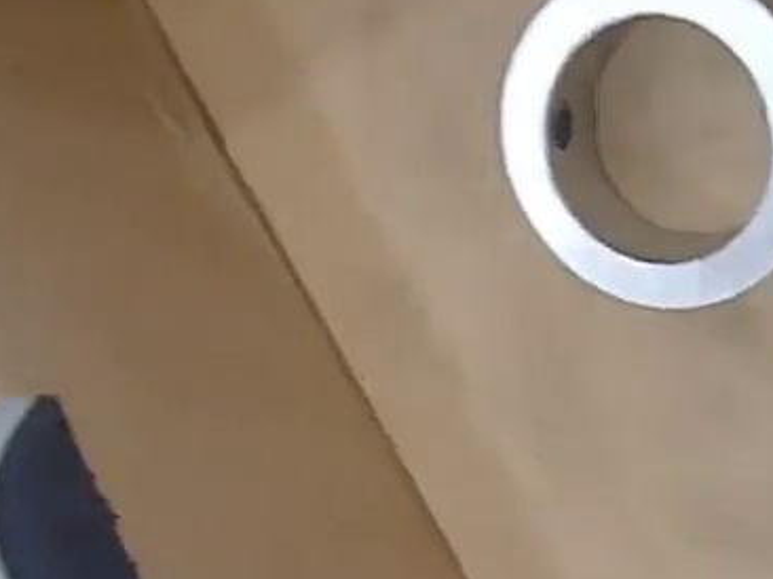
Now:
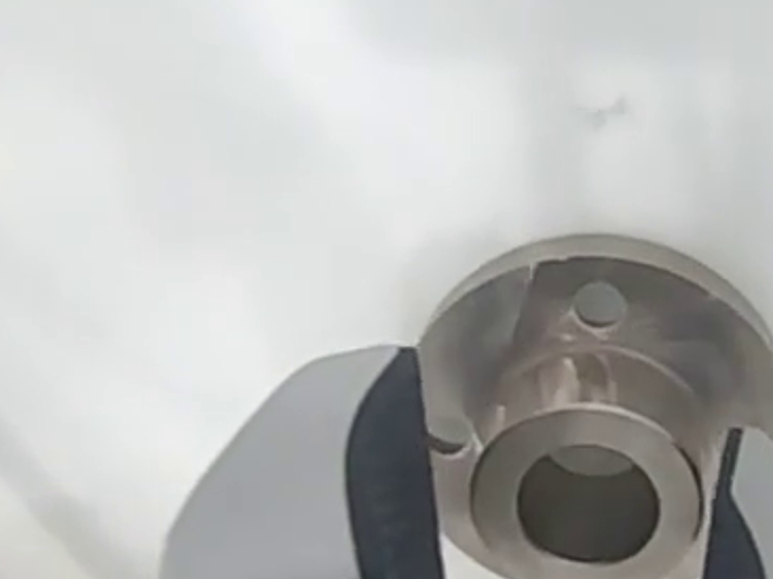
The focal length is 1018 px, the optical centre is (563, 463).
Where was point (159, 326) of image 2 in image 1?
out of view
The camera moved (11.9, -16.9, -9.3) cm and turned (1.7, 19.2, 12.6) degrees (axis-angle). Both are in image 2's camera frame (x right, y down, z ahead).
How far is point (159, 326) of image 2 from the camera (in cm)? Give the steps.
In image 1: out of view, so can't triangulate
Depth by eye ≈ 15.1 cm
